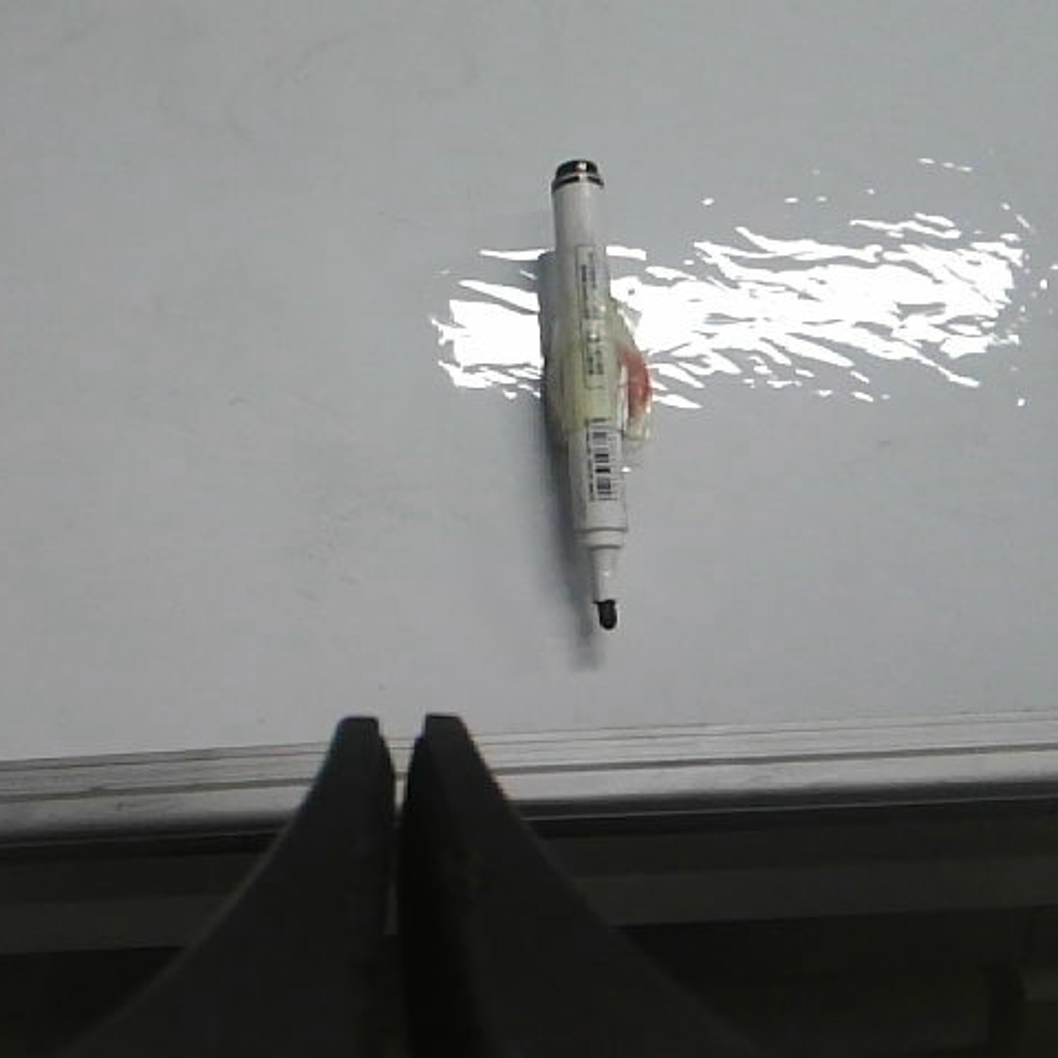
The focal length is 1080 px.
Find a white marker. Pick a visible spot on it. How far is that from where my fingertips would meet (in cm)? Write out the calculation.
Where the fingertips would meet: pixel (394, 793), depth: about 11.6 cm
White marker: pixel (596, 369), depth: about 30.8 cm
Ahead = object depth - fingertip depth = 30.8 - 11.6 = 19.2 cm
Right of the fingertips: about 5.7 cm
Down from the fingertips: about -6.6 cm
Total distance = sqrt(ahead^2 + right^2 + down^2) = sqrt(19.2^2 + 5.7^2 + (-6.6)^2) = 21.1 cm
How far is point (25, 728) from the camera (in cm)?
29.7
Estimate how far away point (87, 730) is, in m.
0.296
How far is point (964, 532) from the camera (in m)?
0.314
